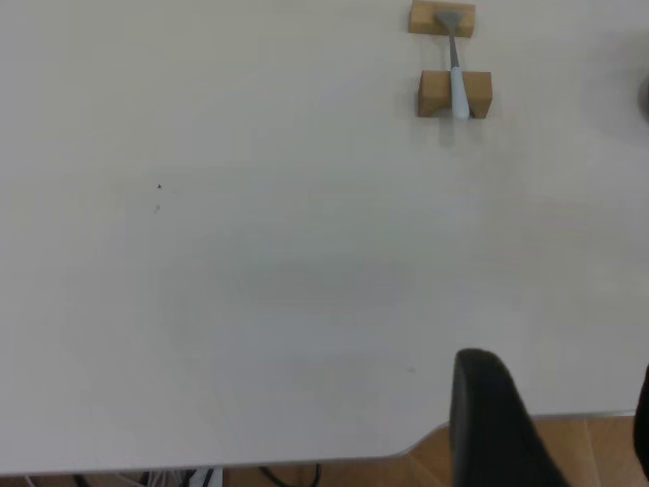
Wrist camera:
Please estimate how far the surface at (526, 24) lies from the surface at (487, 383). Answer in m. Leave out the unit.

0.590

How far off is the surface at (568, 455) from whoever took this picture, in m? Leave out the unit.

1.293

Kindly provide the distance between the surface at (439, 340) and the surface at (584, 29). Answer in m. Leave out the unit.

0.350

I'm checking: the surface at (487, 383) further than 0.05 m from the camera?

Yes.

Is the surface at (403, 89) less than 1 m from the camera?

Yes.

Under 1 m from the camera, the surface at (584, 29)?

Yes.

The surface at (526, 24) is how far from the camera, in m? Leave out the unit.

0.620

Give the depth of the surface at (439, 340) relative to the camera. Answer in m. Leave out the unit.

0.485

